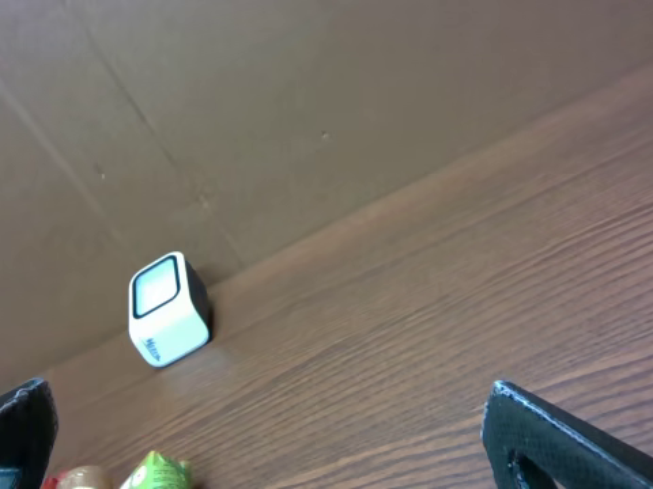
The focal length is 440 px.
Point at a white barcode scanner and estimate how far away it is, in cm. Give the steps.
Location: (168, 321)
Edge pixels: (130, 333), (204, 287)
Size in pixels = sqrt((204 - 130)^2 + (333 - 287)^2) = 87 px
Physical size: about 10.9 cm
Depth = focal length * physical size / size in pixels = 440 * 10.9 / 87 = 55.1 cm
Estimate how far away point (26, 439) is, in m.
0.084
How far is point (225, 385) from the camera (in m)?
0.453
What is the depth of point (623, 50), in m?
0.526
